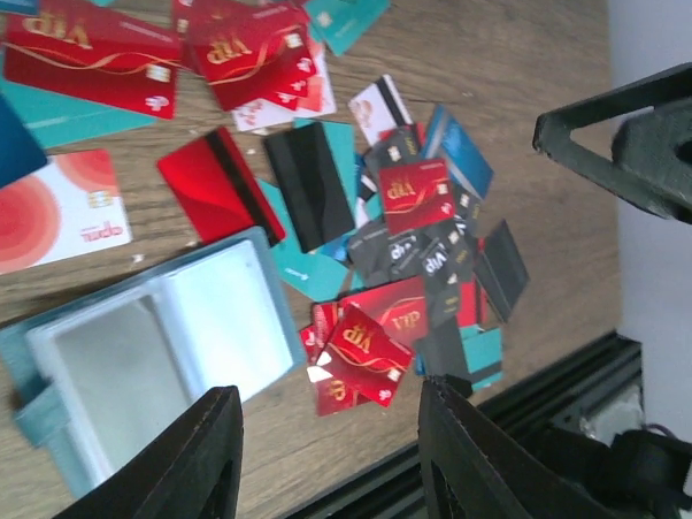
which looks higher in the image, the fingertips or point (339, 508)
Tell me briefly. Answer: In the image, the fingertips appear higher than point (339, 508).
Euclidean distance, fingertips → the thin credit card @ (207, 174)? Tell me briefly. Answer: Approximately 21.9 cm.
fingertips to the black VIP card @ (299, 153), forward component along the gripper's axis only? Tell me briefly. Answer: 25.0 cm ahead.
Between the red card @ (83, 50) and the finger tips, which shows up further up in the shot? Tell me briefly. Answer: The red card @ (83, 50) is further up in the shot.
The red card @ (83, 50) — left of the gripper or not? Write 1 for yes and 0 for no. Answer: 1
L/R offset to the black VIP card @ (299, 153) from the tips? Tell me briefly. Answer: For the black VIP card @ (299, 153): 2.2 cm to the left.
